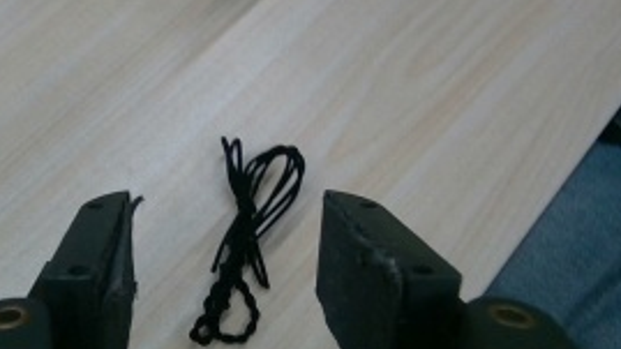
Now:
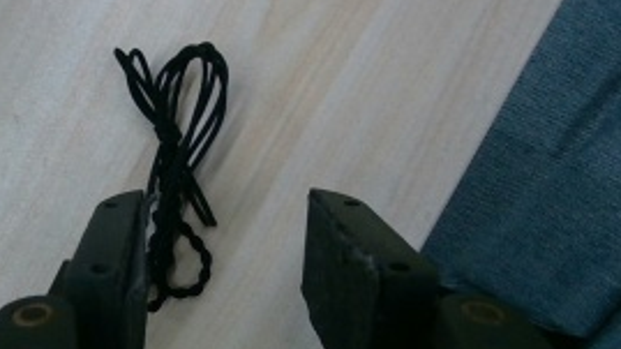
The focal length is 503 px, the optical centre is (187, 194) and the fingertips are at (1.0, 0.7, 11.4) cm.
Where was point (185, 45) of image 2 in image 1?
[276, 144]
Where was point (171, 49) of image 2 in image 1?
[262, 148]
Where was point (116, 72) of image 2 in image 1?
[214, 156]
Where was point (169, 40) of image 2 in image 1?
[260, 143]
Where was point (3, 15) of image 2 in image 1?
[142, 99]
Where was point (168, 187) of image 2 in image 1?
[237, 249]
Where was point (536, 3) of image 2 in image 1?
[546, 173]
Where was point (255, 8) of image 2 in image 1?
[327, 137]
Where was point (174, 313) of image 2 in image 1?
out of view
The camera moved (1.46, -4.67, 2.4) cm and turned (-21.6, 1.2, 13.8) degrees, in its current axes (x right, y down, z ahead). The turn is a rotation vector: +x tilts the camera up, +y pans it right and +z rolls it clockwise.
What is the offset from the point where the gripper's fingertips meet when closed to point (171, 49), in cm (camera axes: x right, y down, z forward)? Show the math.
Same point in image 1: (262, 148)
Lens distortion: small
With the camera's turn undone = (262, 148) rotated by (21.6, -1.2, -13.8) degrees = (220, -76)
Parallax in y = -76 − 49 = -125 px
Pixels from centre = -76 − 194 = -270 px
Depth = (focal length × move down − pixels from centre × move ahead) ÷ parallax = (503 × (-4.67) − (-270) × 2.4) ÷ (-125) = (-2349.01 − (-648)) ÷ (-125) = -1701.01 ÷ (-125) = 13.6 cm
Right of the camera = (x − centre x) × depth ÷ focal length = (171 − 187) × 13.6 ÷ 503 = -0.4 cm
Down from the camera = (y − centre y) × depth ÷ focal length = (49 − 194) × 13.6 ÷ 503 = -3.9 cm
Offset = (right, down, depth) − fingertips = (-0.4, -3.9, 13.6) − (1.0, 0.7, 11.4) = (-1.4, -4.6, 2.2) cm
Between the fingers? no
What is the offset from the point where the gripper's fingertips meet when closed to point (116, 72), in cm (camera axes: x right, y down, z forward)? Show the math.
Same point in image 1: (214, 156)
Lens distortion: small
With the camera's turn undone = (214, 156) rotated by (21.6, -1.2, -13.8) degrees = (170, -53)
Parallax in y = -53 − 72 = -125 px
Pixels from centre = -53 − 194 = -247 px
Depth = (focal length × move down − pixels from centre × move ahead) ÷ parallax = (503 × (-4.67) − (-247) × 2.4) ÷ (-125) = (-2349.01 − (-592.8)) ÷ (-125) = -1756.21 ÷ (-125) = 14.0 cm
Right of the camera = (x − centre x) × depth ÷ focal length = (116 − 187) × 14.0 ÷ 503 = -2.0 cm
Down from the camera = (y − centre y) × depth ÷ focal length = (72 − 194) × 14.0 ÷ 503 = -3.4 cm
Offset = (right, down, depth) − fingertips = (-2.0, -3.4, 14.0) − (1.0, 0.7, 11.4) = (-3.0, -4.1, 2.6) cm
Between the fingers? no
